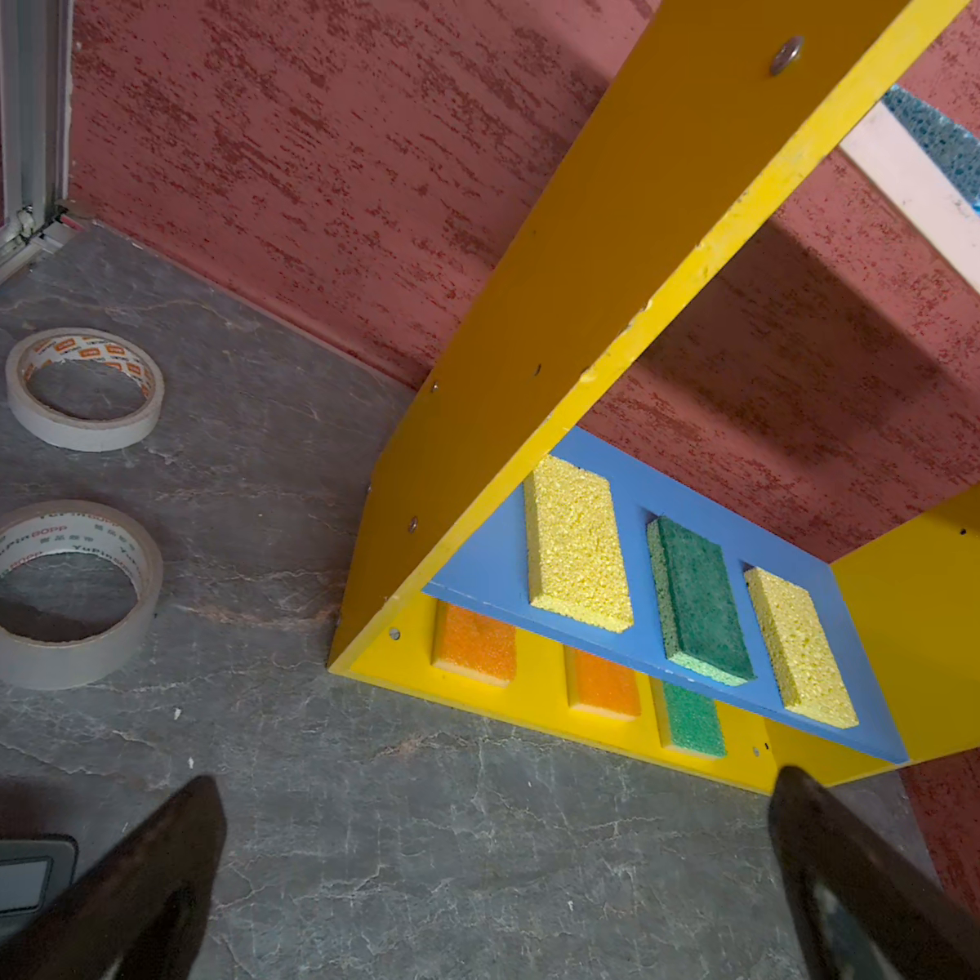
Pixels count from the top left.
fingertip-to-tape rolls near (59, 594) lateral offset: Left 0.27 meters.
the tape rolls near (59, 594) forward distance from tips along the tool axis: 0.22 meters.
